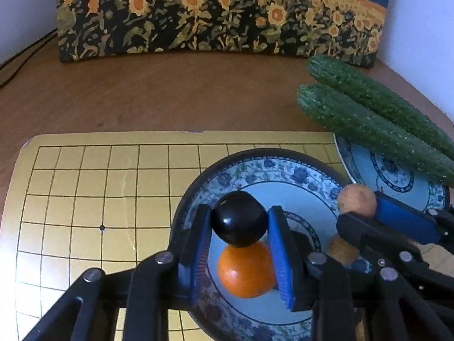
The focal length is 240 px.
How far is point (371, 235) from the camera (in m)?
0.108
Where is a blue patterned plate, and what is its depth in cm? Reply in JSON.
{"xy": [259, 327], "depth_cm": 11.4}
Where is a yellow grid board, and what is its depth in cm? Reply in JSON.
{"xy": [89, 200], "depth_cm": 14.3}
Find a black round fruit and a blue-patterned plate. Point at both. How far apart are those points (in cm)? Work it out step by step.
Black round fruit: at (239, 221), depth ≈ 10.9 cm
Blue-patterned plate: at (368, 168), depth ≈ 21.0 cm
Gap across the image ≈ 12.8 cm
Depth gap = 21.0 − 10.9 = 10.1 cm
Distance = √(gap across the image² + depth gap²) = √(12.8² + 10.1²) = 16.3 cm
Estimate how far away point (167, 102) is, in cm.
21.8
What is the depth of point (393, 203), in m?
0.126
